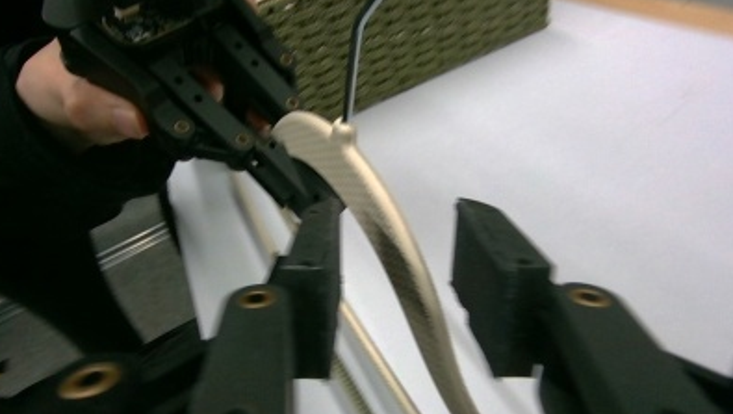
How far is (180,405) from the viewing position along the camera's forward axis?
0.199 ft

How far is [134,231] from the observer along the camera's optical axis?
1438 millimetres

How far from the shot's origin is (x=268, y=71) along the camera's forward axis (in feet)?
0.582

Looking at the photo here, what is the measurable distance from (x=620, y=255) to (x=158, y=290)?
4.209 ft

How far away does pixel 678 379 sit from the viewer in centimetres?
5.0

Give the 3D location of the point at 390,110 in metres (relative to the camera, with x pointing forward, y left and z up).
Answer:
(0.385, -0.023, 0.092)

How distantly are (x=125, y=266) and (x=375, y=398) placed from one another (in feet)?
4.559

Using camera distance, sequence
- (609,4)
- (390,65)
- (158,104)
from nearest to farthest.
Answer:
(158,104) → (390,65) → (609,4)

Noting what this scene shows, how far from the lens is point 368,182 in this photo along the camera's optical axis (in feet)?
0.376

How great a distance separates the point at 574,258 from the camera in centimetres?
23.6

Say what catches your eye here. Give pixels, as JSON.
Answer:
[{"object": "hanger", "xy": [390, 236]}]

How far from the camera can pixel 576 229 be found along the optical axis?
250 millimetres

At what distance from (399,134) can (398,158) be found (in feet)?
0.110

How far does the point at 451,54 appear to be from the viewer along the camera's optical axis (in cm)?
40.3

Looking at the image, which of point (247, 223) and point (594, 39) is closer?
point (247, 223)

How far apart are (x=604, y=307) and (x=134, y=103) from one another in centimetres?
17.1

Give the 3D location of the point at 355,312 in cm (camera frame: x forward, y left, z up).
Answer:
(23.8, 0.7, -6.2)

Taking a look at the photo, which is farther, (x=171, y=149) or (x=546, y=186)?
(x=546, y=186)
